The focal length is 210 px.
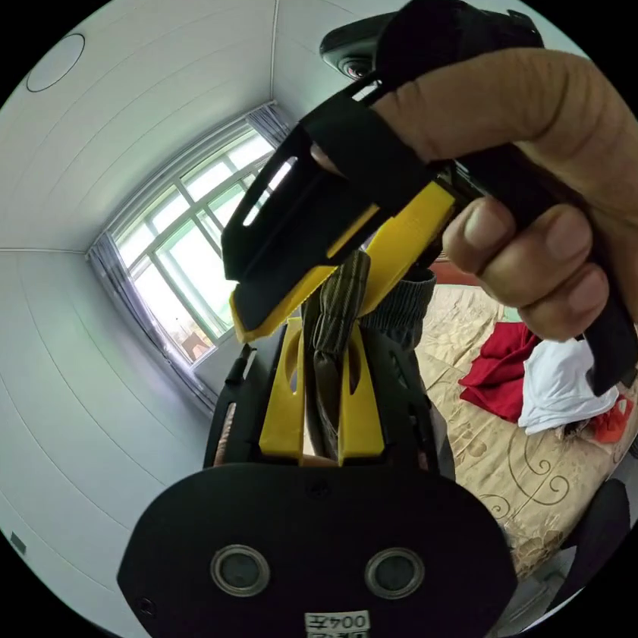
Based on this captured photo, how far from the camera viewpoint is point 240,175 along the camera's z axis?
2102 mm

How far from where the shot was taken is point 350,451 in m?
0.060

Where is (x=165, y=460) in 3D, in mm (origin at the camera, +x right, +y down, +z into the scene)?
(-1366, 1252, 1345)

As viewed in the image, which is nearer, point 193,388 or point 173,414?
point 173,414

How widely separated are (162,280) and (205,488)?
282.4cm

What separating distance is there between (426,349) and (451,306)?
431 mm

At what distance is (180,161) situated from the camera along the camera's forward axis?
1.784 metres

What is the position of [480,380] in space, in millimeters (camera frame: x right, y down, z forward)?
(735, 275, 781)

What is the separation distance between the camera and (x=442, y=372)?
43.33 inches

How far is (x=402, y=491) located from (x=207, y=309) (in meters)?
2.662

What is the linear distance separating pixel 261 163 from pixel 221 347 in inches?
89.14

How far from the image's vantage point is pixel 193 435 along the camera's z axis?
1.911m

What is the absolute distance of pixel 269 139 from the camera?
1943 mm

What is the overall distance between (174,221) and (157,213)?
311 mm

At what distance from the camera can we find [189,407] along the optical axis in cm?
215.7

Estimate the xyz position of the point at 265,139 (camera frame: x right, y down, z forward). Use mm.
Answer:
(-618, -2110, 1951)

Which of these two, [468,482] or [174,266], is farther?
[174,266]

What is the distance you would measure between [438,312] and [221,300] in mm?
2259

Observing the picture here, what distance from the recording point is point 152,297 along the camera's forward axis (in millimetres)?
2126

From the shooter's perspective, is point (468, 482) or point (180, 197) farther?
point (180, 197)

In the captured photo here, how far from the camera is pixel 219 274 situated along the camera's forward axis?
7.578 ft
